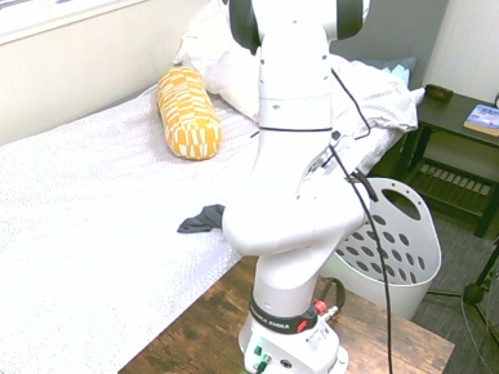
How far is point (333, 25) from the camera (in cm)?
75.5
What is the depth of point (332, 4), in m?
0.738
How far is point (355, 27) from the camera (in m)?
0.760
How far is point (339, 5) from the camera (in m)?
0.736
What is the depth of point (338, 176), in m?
1.237
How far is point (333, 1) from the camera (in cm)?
73.6
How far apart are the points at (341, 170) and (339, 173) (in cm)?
0.8
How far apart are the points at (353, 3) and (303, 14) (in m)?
0.071
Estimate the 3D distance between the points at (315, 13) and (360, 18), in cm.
6.9
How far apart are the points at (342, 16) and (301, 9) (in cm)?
6.0
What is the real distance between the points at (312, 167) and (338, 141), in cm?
9.1
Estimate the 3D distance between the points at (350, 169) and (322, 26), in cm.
54.7
